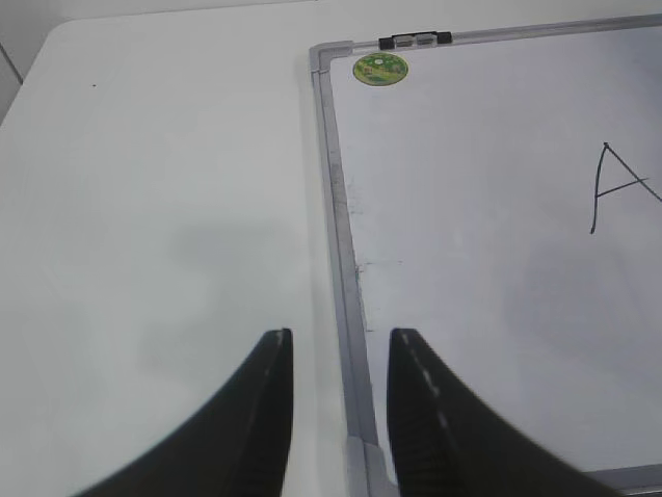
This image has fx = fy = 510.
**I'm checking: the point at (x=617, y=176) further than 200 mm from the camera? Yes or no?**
Yes.

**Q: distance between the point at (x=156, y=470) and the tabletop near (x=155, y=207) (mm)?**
329 mm.

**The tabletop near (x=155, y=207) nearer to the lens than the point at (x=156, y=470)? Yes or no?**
No.

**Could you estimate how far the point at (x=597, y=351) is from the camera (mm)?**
302 mm.

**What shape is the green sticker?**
Oval.

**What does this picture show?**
A framed whiteboard with black markings on it lies on a white surface, with two dark gripper fingers reaching in from the bottom edge.

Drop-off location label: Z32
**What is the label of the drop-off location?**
Z32

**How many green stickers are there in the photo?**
There is one green sticker.

